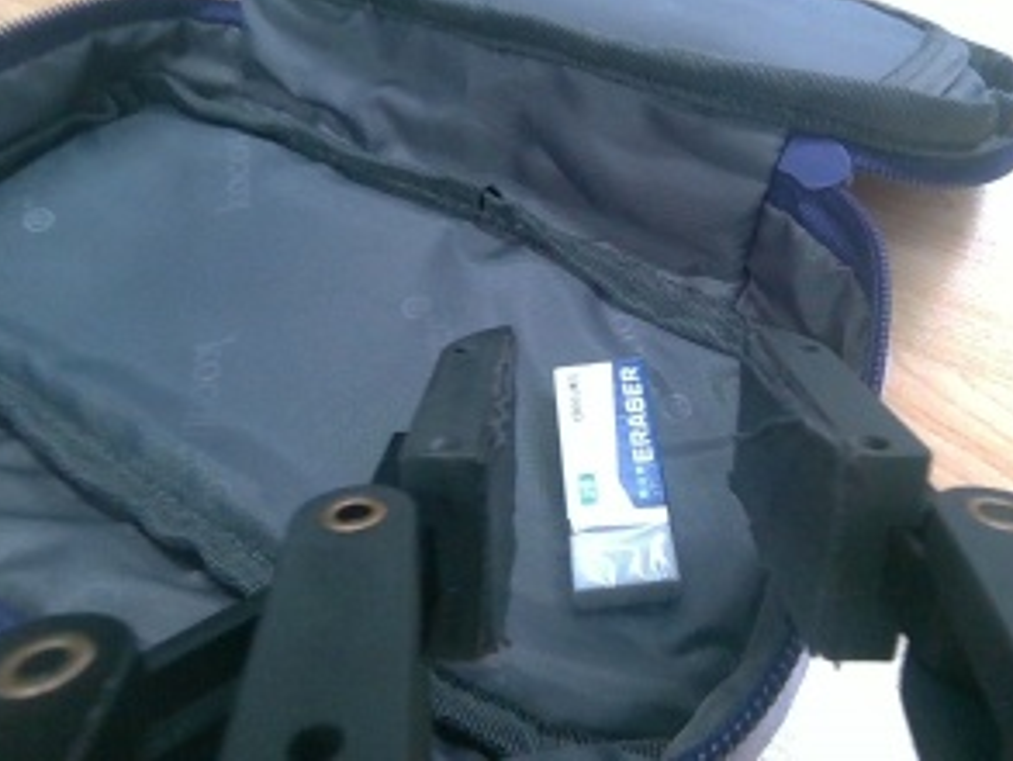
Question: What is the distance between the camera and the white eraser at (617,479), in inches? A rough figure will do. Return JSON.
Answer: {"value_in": 5}

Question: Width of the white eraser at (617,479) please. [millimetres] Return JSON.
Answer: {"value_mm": 17}

